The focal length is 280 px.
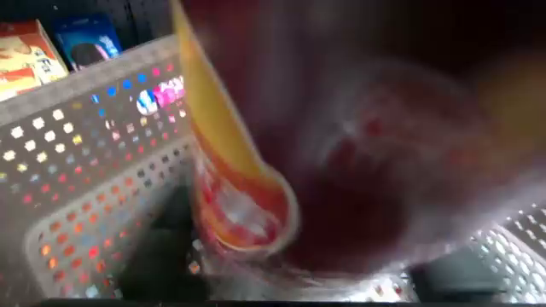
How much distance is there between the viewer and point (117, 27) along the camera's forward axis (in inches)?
21.68

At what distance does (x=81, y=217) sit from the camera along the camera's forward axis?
197mm

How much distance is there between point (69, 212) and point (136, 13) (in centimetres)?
49.6

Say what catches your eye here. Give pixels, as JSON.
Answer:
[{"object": "can", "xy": [358, 170]}, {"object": "basket wall", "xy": [85, 162]}]

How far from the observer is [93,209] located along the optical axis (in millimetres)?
202

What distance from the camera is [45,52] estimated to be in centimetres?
45.0

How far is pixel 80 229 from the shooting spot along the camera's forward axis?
19.5 centimetres

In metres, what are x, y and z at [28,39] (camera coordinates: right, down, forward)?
(-0.390, -0.183, 0.453)

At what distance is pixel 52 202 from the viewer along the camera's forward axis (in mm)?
188

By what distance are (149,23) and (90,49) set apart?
0.134 metres

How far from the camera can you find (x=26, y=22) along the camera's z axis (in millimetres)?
469

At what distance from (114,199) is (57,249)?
0.045m

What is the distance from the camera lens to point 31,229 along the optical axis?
181 millimetres

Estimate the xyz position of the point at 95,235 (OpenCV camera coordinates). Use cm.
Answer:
(-12.3, 5.9, 19.8)
